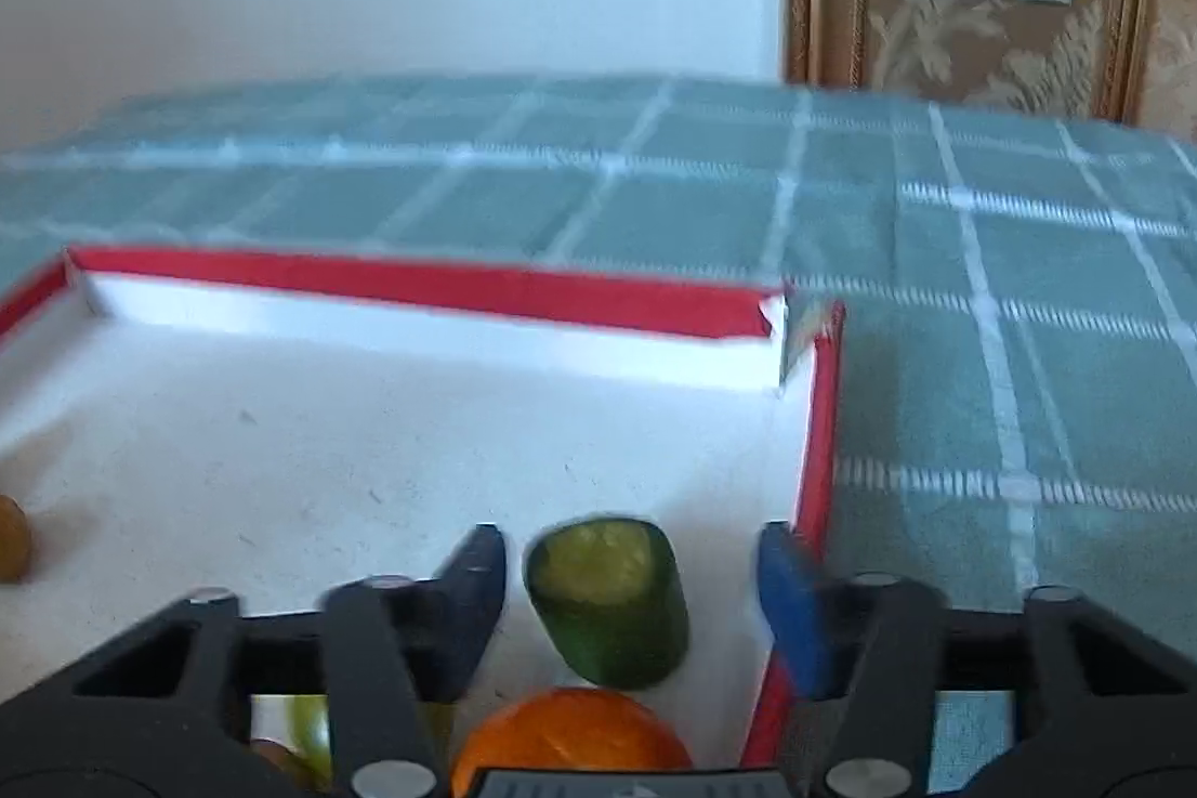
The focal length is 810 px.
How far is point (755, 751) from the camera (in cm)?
12.5
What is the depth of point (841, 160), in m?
0.426
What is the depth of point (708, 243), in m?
0.351
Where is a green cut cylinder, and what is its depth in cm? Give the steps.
Location: (601, 578)
Opposite edges: (542, 622), (680, 587)
Span in the image = √((680 - 542)² + (622 - 587)²) = 142 px
True span ≈ 2.9 cm
Depth = focal length · true span / span in the image = 810 · 2.9 / 142 = 16.5 cm
